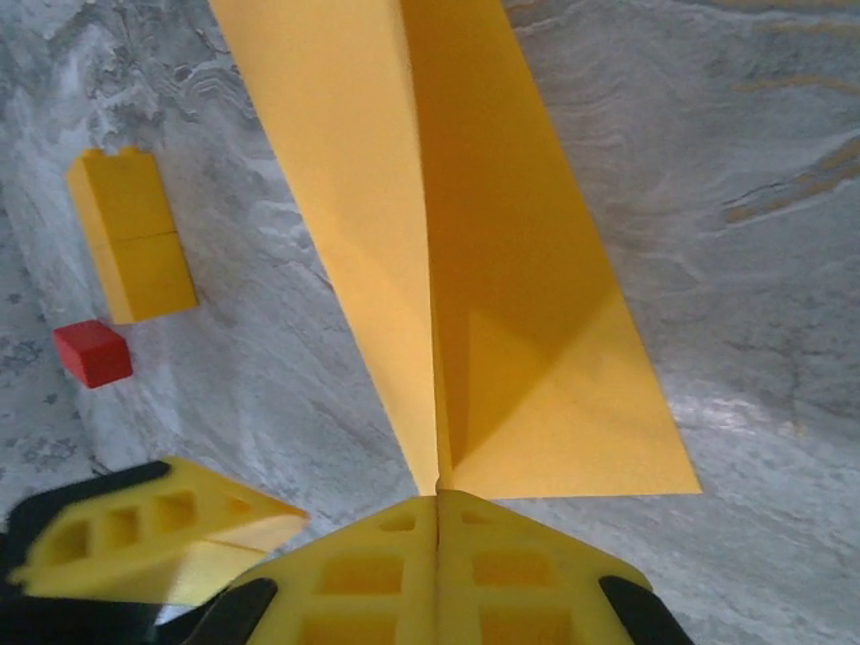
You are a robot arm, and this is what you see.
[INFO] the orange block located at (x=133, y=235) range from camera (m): 0.245
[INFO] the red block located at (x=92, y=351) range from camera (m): 0.358
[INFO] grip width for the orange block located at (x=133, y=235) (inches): 1.6
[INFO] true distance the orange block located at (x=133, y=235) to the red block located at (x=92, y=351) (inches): 6.3
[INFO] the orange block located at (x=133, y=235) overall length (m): 0.077
